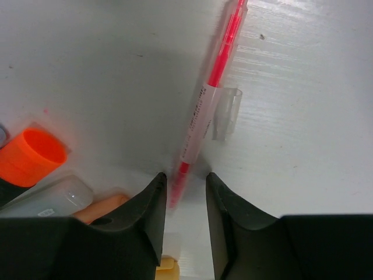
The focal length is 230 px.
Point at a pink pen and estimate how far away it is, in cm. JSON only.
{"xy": [203, 110], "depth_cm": 12.1}
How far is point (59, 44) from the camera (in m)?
0.101
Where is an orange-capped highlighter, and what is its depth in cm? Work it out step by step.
Position in the image: (32, 154)
Edges: (8, 143), (36, 182)
Size in the image = √((36 − 8)² + (182 − 143)²) = 48 px
Real size ≈ 2.6 cm
Depth = focal length × real size / size in the image = 230 × 2.6 / 48 = 12.5 cm
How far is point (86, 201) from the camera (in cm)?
14.9
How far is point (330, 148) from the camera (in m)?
0.138
